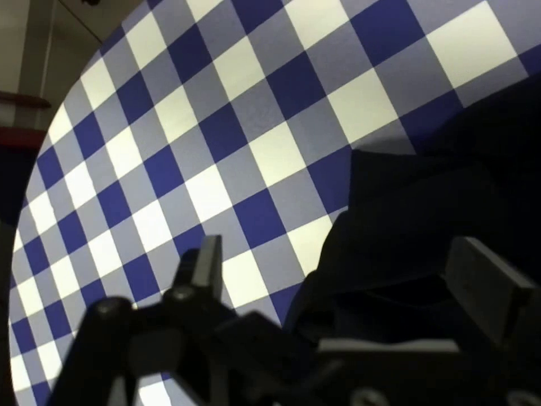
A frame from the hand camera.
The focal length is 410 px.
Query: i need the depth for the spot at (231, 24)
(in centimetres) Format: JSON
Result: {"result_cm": 36.8}
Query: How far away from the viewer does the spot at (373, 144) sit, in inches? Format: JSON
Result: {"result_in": 12.5}
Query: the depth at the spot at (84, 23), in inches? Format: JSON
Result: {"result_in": 61.6}
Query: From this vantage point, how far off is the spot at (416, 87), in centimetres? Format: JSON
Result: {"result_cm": 30.1}
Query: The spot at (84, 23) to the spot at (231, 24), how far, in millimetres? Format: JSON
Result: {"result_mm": 1473}
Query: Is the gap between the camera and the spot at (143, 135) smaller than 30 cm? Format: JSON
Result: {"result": false}
